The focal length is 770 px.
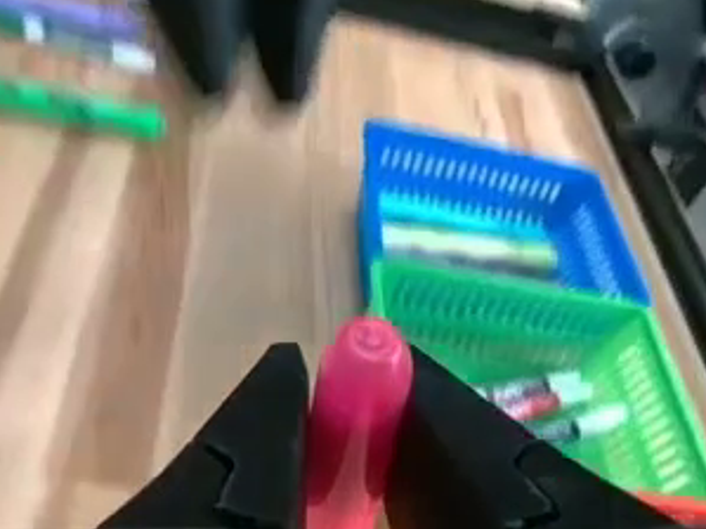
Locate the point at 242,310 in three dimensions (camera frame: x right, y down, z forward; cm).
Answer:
(-5.9, 2.4, 40.3)

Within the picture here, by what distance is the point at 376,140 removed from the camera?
0.456 metres

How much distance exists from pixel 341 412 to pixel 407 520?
0.014m

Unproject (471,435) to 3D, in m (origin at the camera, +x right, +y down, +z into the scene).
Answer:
(0.011, 0.017, 0.078)

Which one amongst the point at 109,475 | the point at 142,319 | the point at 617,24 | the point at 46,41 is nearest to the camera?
the point at 109,475

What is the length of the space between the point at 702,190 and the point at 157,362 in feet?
1.580

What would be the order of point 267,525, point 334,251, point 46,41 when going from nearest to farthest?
point 267,525 → point 334,251 → point 46,41

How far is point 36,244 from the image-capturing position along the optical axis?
38.7cm

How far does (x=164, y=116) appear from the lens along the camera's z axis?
0.488 meters

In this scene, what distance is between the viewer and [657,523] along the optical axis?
0.063m

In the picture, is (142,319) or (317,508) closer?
(317,508)

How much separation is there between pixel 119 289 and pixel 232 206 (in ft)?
0.317

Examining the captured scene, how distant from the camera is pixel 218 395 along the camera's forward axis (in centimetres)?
36.4

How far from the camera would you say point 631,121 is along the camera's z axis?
2.090ft

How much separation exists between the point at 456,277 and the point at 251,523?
0.328m

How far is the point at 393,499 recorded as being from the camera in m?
0.092

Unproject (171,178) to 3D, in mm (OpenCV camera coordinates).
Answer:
(-110, -52, 452)

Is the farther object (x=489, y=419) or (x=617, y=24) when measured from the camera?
(x=617, y=24)

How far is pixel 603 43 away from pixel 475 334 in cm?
43.0

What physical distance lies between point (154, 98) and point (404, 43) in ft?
0.807

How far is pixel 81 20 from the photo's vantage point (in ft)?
1.678

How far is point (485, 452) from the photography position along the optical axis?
7.4cm

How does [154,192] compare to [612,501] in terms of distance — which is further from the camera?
[154,192]
